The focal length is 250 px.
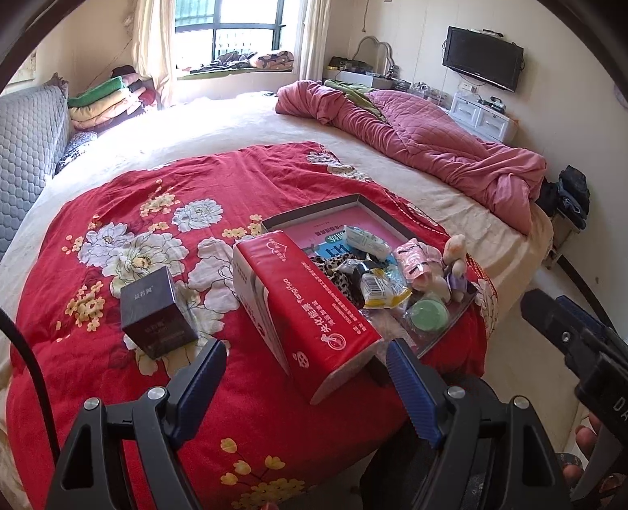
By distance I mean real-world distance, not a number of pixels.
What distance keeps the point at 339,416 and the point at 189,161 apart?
2.248 ft

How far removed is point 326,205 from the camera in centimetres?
46.5

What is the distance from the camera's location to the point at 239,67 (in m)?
2.26

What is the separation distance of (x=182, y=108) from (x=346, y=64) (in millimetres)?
2374

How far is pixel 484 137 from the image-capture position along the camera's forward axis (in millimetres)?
1500

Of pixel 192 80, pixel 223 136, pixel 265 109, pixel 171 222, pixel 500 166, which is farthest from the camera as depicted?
pixel 192 80

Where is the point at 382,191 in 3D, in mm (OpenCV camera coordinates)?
(158, -150, 552)

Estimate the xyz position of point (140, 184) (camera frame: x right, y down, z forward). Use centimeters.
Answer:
(-43.5, -19.0, 50.3)

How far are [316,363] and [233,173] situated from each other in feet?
1.75

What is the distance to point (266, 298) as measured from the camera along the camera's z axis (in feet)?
0.76

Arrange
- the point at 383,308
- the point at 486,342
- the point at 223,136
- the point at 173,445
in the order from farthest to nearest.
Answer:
the point at 223,136, the point at 486,342, the point at 383,308, the point at 173,445

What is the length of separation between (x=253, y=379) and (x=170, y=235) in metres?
0.30

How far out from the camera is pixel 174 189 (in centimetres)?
51.3

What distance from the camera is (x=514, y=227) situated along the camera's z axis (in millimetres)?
595

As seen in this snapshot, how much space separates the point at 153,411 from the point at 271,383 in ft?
0.68

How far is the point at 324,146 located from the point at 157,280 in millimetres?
699

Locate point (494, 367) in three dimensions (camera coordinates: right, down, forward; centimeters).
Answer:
(75.4, 44.2, 75.0)

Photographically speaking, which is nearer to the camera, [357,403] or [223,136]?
[357,403]

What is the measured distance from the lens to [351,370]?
0.701 ft

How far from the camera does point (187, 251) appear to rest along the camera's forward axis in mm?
366

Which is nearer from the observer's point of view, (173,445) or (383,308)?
(173,445)

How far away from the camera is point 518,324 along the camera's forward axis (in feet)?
3.07

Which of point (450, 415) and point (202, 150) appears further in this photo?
point (202, 150)
